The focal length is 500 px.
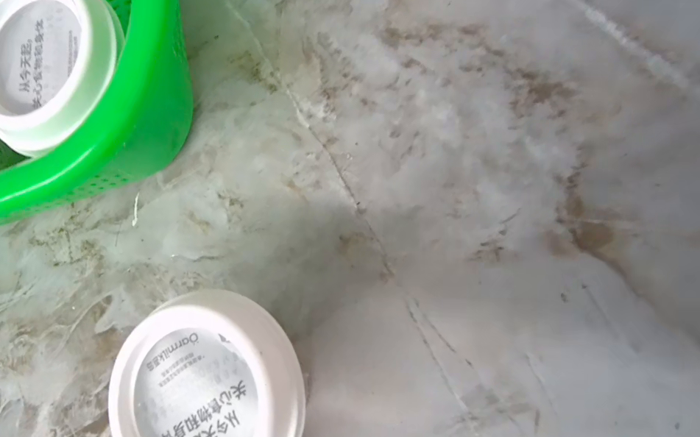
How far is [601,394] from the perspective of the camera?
211mm

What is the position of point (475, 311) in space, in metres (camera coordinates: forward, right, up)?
(0.223, 0.050, -0.038)

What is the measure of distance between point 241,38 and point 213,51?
0.056 feet

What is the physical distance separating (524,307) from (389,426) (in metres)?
0.07

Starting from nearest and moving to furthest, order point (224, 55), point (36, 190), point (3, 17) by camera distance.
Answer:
point (36, 190), point (3, 17), point (224, 55)

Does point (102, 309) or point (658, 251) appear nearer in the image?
point (658, 251)

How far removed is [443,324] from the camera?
0.736ft

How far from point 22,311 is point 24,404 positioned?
0.05m

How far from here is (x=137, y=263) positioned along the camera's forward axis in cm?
25.3

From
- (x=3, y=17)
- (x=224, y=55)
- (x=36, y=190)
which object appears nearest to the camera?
(x=36, y=190)

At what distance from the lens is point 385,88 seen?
0.818 ft

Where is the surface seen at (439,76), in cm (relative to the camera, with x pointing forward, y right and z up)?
(24.7, 3.7, 5.9)

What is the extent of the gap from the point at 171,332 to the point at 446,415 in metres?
0.12

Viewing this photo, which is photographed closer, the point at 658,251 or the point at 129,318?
the point at 658,251

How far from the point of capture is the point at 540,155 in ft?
0.76

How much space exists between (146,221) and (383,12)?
0.511ft

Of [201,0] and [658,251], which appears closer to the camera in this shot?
[658,251]

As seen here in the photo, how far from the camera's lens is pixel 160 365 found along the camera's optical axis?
0.543ft

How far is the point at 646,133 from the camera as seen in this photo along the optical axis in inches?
8.99

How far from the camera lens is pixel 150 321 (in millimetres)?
162

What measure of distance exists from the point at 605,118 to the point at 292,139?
13.1 centimetres

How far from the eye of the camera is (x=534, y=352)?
0.22 meters

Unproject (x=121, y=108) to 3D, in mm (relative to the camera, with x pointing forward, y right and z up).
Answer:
(160, -78, 35)
